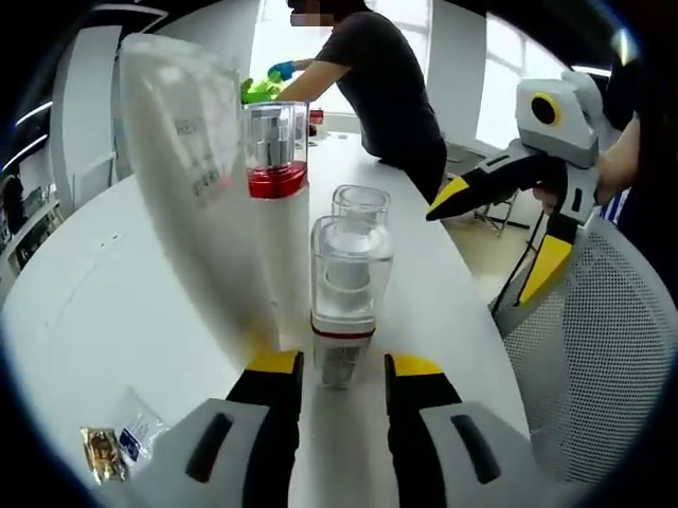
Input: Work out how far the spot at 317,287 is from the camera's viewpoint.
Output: 8.3 centimetres.
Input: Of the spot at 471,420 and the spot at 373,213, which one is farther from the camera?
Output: The spot at 373,213.
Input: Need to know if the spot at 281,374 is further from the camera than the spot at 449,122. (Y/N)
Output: N.
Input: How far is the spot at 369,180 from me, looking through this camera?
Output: 53.3 centimetres.
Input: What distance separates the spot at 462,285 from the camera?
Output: 24.6 centimetres.
